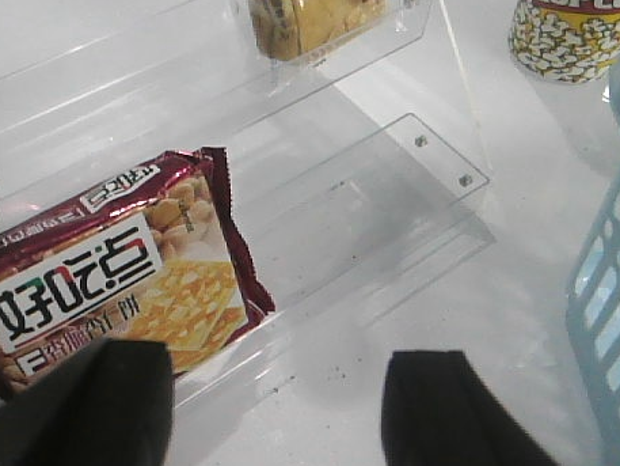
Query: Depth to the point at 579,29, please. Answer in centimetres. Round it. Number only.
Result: 50
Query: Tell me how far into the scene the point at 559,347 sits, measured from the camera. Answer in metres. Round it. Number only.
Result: 0.41
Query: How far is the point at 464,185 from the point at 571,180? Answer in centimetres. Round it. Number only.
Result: 8
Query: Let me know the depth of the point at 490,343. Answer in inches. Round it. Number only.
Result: 16
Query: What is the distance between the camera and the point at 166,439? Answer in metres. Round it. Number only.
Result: 0.11
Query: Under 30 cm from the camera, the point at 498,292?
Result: no
